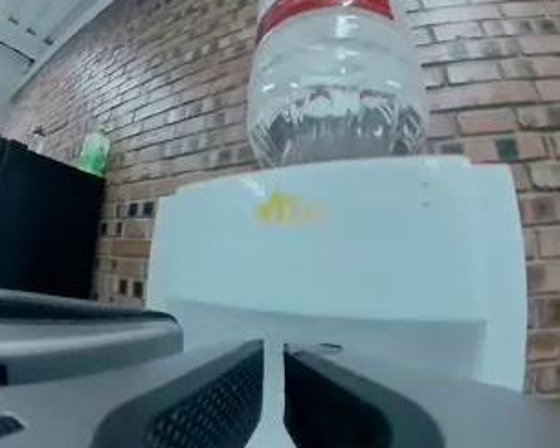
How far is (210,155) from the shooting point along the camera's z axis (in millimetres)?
708

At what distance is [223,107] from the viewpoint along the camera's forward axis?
0.721 meters

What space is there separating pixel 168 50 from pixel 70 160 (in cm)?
68.1

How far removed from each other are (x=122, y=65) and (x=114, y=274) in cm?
93.7

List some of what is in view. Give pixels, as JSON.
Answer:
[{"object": "dispenser", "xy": [346, 257]}]

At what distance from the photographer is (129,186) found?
0.833 meters

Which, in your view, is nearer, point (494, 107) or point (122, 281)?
point (494, 107)

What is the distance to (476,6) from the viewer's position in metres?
0.473

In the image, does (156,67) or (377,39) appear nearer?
(377,39)

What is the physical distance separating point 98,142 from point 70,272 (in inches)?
18.37

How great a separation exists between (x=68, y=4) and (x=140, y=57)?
1933 millimetres

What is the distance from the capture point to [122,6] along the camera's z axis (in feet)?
4.106

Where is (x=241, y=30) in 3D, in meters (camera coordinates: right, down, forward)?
(-0.121, -0.612, 0.754)

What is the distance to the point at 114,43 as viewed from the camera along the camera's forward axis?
1.144 m

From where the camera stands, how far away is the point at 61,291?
2.415ft

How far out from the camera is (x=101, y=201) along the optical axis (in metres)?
0.852

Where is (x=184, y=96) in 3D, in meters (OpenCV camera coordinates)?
(-0.305, -0.405, 0.801)

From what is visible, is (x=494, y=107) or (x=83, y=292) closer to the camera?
(x=494, y=107)
